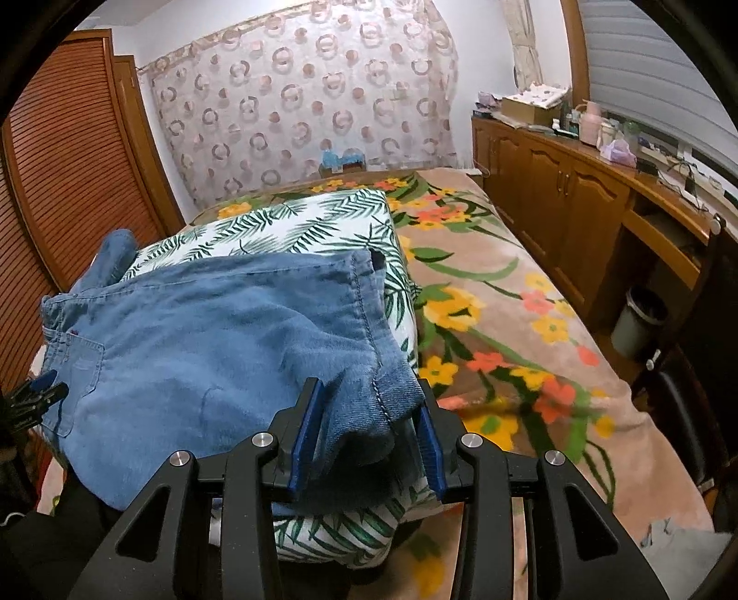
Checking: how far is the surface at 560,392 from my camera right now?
About 13.8 in from the camera.
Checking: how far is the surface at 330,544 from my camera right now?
About 4.4 in from the camera.
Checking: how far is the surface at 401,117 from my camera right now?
About 63.3 in from the camera.
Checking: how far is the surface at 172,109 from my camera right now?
About 51.8 in from the camera.
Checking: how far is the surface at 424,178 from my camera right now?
About 46.5 in from the camera.
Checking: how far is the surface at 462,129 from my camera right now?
About 65.6 in from the camera.
